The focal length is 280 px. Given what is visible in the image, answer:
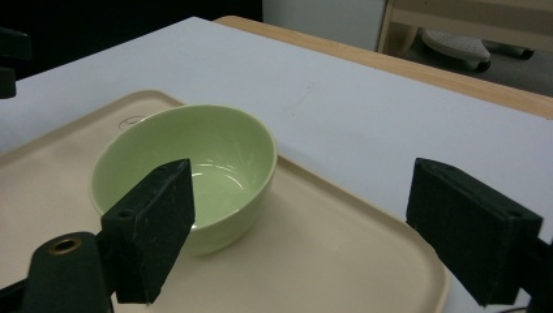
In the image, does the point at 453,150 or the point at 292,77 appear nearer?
the point at 453,150

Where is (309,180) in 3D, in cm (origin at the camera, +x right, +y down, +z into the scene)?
(2.9, 2.0, 24.3)

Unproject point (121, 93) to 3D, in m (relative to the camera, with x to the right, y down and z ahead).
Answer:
(-0.201, -0.084, 0.370)

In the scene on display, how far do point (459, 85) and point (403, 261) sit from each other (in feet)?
0.999

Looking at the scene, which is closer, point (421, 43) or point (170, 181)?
point (170, 181)

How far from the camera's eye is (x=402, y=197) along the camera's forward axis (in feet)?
0.765

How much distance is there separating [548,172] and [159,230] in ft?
1.052

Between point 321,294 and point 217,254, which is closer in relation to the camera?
point 321,294

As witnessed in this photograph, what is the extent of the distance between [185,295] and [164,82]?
296 mm

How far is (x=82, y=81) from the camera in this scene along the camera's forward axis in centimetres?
39.6

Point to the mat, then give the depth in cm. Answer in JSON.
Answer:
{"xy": [365, 110], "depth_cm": 32.3}

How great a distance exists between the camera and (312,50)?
0.443 metres

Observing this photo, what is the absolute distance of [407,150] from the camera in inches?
10.74

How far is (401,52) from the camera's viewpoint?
62.16 inches

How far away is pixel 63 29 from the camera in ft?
2.592

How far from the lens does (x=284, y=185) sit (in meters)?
0.244

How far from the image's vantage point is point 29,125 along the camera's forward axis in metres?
0.323
